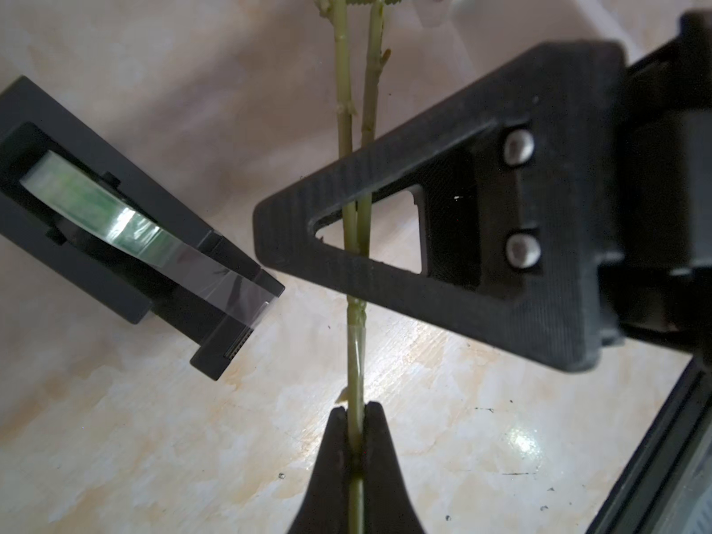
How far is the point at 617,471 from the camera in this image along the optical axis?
0.897 feet

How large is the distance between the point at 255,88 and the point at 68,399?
0.596 ft

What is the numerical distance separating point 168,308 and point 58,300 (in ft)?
0.240

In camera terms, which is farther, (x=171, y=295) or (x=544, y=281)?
(x=171, y=295)

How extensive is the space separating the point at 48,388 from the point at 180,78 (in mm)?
162

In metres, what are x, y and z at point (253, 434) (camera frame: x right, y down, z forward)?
(-0.059, 0.090, 0.174)

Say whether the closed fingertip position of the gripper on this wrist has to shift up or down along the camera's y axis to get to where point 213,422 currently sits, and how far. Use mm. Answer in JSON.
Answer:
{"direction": "down", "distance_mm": 33}

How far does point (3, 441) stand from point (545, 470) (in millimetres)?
341

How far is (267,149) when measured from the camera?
0.174 metres

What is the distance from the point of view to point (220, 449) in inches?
6.62

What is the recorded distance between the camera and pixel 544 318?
0.066 meters

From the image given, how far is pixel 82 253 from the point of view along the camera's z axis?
101 millimetres

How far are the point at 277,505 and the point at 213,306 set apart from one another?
5.08 inches

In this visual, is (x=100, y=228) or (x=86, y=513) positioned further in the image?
(x=86, y=513)

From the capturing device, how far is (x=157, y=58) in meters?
0.155

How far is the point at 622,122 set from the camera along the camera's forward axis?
62 mm

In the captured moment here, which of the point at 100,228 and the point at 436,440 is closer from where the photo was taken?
the point at 100,228

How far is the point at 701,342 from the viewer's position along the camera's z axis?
6.4cm

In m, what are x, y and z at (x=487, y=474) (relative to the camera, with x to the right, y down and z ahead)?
(0.097, 0.143, 0.228)

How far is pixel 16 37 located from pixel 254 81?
10.9cm

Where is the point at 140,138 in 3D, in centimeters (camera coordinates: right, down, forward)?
(-11.5, -6.4, 15.3)

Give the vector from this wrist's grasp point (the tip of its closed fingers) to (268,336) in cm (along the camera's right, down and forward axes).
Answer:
(-5.0, -1.0, 7.9)

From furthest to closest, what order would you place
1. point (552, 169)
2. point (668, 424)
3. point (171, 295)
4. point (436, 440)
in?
point (668, 424)
point (436, 440)
point (171, 295)
point (552, 169)

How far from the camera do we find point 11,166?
0.102 metres

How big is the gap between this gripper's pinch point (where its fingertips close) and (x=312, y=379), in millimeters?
93

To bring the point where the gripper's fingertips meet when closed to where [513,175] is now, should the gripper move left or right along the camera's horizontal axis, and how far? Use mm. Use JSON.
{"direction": "right", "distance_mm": 37}

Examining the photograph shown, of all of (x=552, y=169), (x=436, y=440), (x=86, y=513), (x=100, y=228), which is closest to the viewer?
(x=552, y=169)
